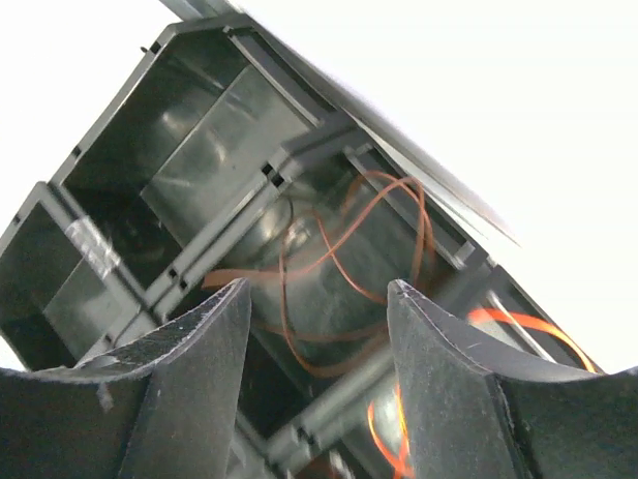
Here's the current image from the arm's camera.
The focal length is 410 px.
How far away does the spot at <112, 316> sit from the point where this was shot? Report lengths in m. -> 0.359 meters.
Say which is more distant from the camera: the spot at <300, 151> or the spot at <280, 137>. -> Looks like the spot at <280, 137>.
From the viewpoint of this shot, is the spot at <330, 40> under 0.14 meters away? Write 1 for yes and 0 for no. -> 0
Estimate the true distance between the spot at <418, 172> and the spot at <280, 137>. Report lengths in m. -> 0.110 meters
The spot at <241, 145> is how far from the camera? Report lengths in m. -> I'd estimate 0.324 meters.
